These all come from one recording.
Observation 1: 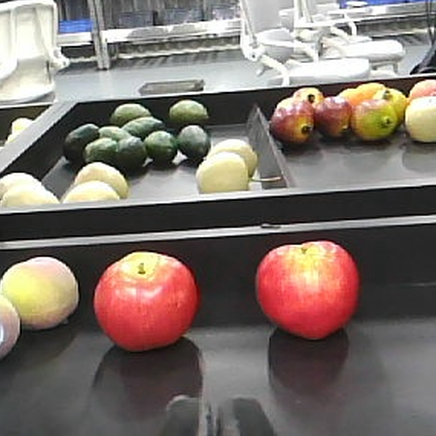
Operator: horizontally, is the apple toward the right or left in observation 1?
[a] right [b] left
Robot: a
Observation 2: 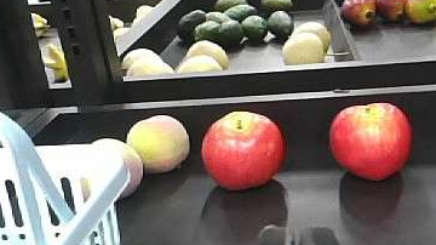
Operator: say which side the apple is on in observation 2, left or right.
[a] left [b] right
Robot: b
